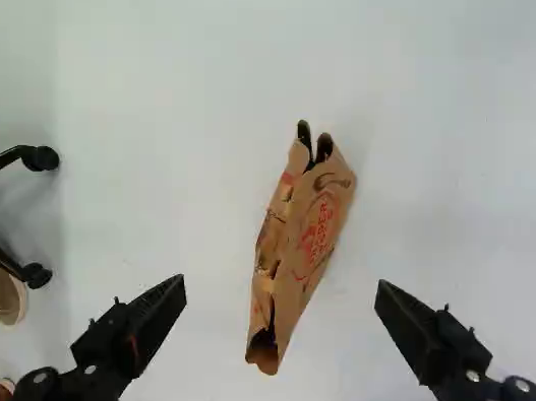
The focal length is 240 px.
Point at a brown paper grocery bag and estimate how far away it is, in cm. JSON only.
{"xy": [311, 199], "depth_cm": 40.4}
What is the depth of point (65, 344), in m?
0.850
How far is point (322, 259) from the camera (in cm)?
58.9
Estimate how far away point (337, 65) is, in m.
0.607
